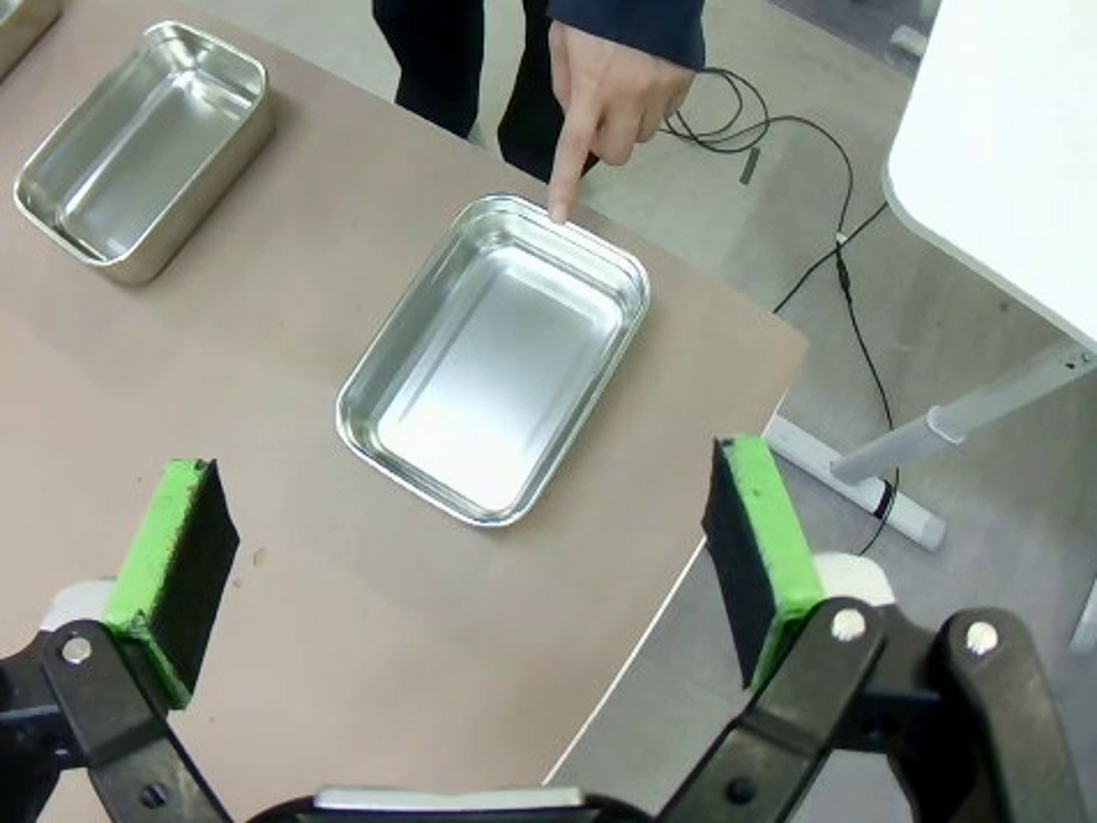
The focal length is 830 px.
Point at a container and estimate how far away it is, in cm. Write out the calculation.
Location: (494, 356)
Edges: (412, 489), (575, 227)
Size in the image = √((575 − 412)² + (489 − 227)²) = 309 px
Physical size ≈ 18.9 cm
Depth = focal length × physical size / size in the image = 830 × 18.9 / 309 = 50.8 cm
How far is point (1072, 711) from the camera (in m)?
1.10
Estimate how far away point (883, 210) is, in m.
1.52
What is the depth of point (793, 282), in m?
1.48
